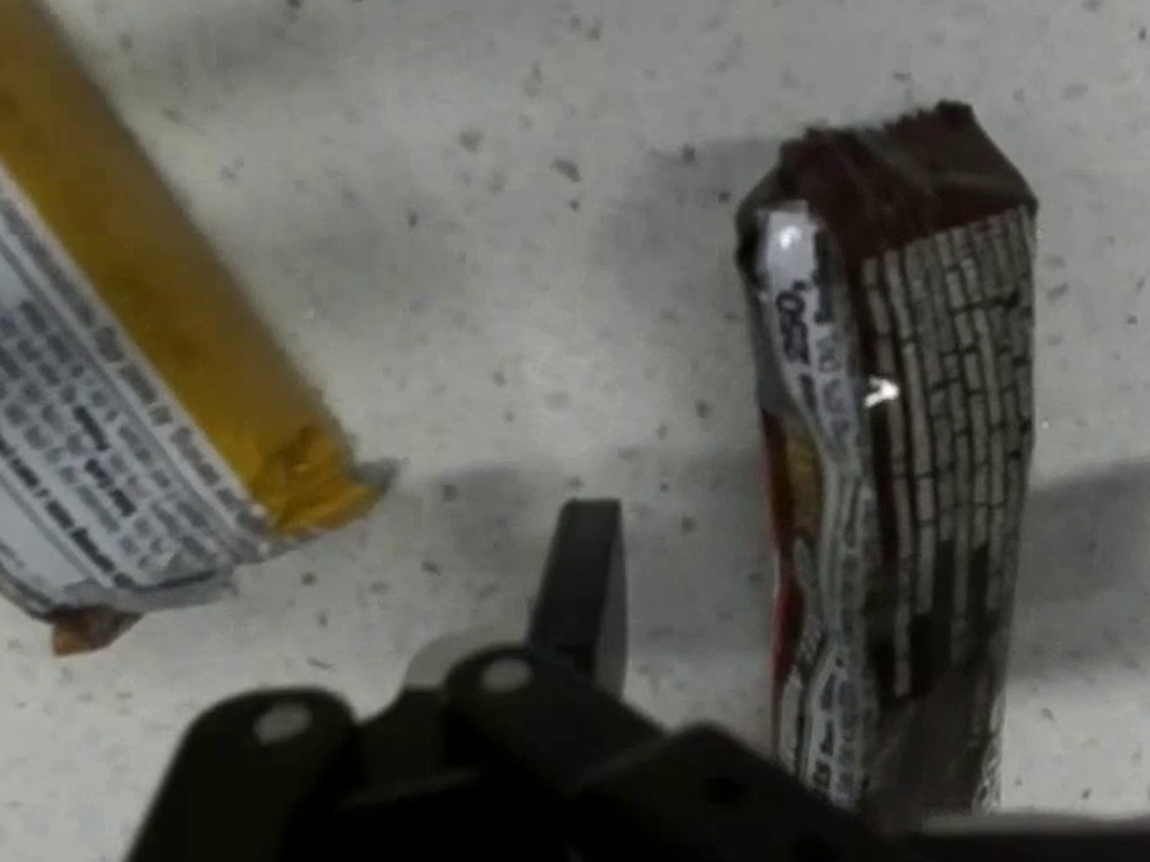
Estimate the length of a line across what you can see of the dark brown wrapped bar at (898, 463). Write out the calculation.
True span ≈ 3.3 cm
Edge pixels: (768, 463), (1031, 463)
Apparent span = 1031 − 768 = 263 px
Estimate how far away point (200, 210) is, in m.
0.159
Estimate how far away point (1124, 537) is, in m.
0.185
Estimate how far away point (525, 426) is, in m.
0.175
